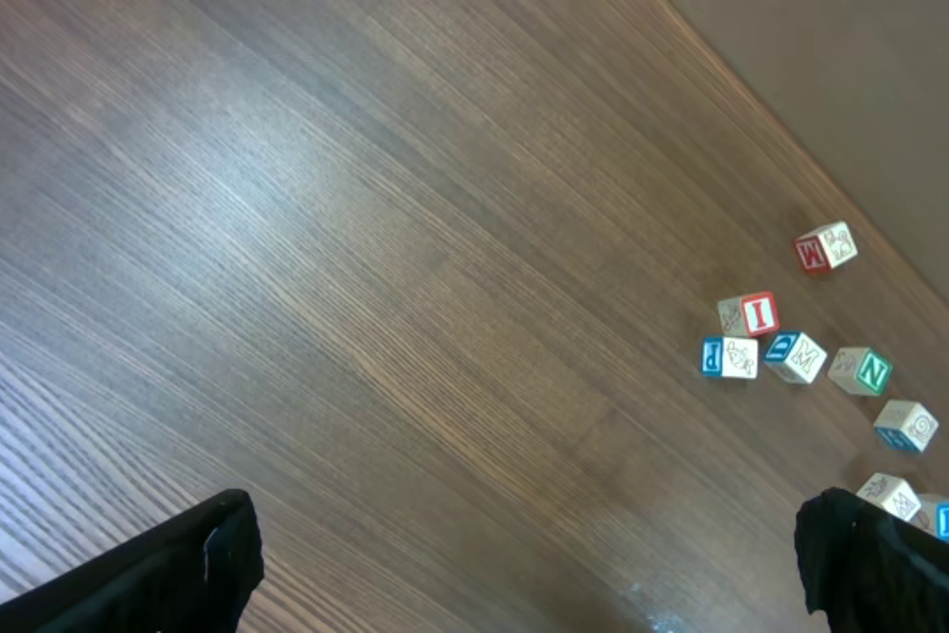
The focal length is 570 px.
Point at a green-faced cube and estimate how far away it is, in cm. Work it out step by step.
Position in the image: (860, 370)
Edges: (850, 392), (870, 351)
Size in the image = sqrt((870 - 850)**2 + (392 - 351)**2) = 46 px
Actual size ~ 3.9 cm
Distance = focal length * actual size / size in the image = 570 * 3.9 / 46 = 48.3 cm
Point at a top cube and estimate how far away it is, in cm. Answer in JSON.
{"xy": [825, 247], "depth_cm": 45.9}
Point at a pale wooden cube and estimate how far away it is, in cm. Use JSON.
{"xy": [886, 491], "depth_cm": 46.9}
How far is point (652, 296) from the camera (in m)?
0.449
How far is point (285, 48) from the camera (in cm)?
39.0
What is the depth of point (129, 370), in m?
0.350
